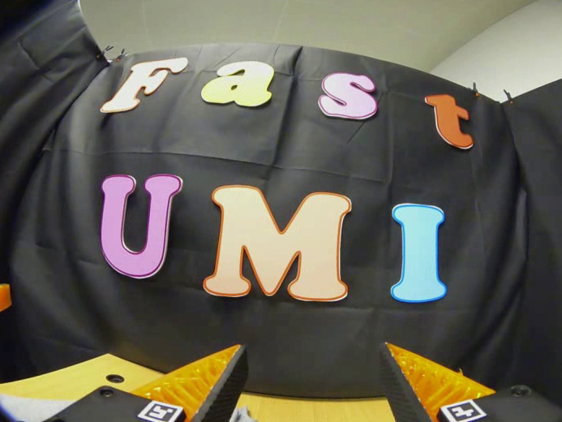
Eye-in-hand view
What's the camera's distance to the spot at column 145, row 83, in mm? About 704 mm
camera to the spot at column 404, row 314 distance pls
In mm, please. About 587 mm
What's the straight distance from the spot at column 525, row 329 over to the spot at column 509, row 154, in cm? About 77.5 cm
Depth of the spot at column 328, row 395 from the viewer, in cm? About 53.3 cm
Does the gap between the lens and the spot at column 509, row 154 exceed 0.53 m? Yes
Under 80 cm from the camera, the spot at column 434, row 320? Yes
